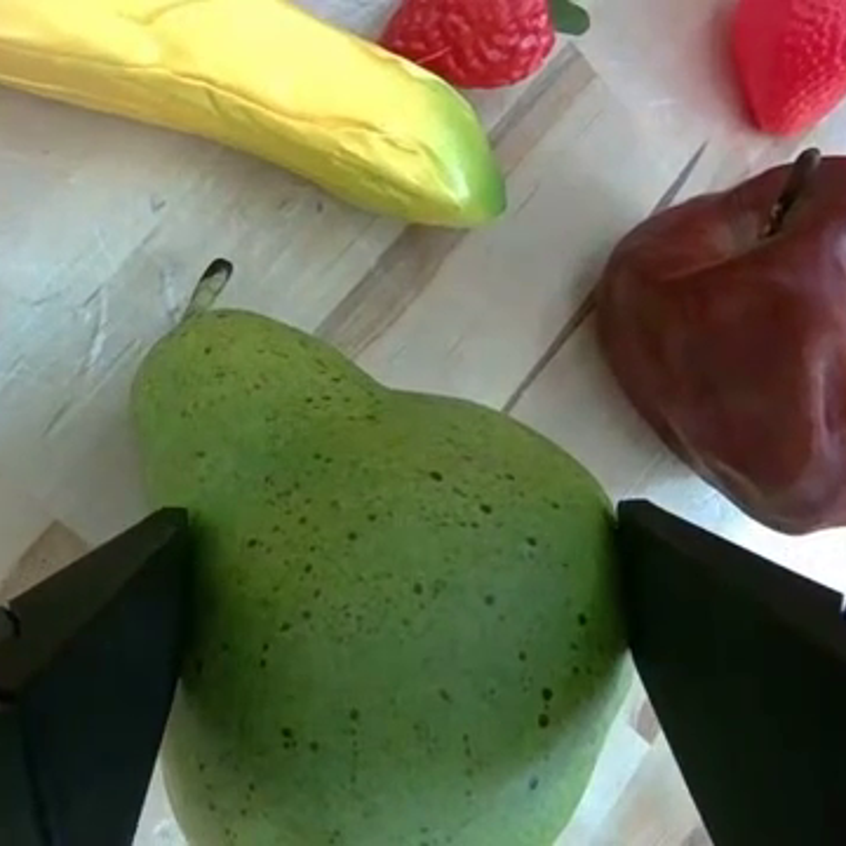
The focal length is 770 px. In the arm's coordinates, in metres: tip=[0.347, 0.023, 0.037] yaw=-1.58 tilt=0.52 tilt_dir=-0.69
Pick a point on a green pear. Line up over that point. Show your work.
Green pear: at (386, 598)
Where the gripper would land: (420, 549)
Offset right in the picture ≈ -0.013 m
Offset up in the picture ≈ -0.003 m
Picture right, in the arm's axes = (cos(yaw), sin(yaw)) = (cos(-1.58), sin(-1.58)) = (-0.009, -1.000)
Picture up, in the arm's axes = (-sin(yaw), cos(yaw)) = (1.000, -0.009)
Move = offset right * picture right + offset up * picture up = -0.013 * (-0.009, -1.000) + (-0.003) * (1.000, -0.009) = (-0.003, 0.013) m
Target = tip + move = (0.347, 0.023) + (-0.003, 0.013) = (0.344, 0.036) m
Length of the move = sqrt((-0.003)^2 + 0.013^2) = 0.013 m
Lined up before the move (within 0.02 m)? 0.013 < 0.02, so yes
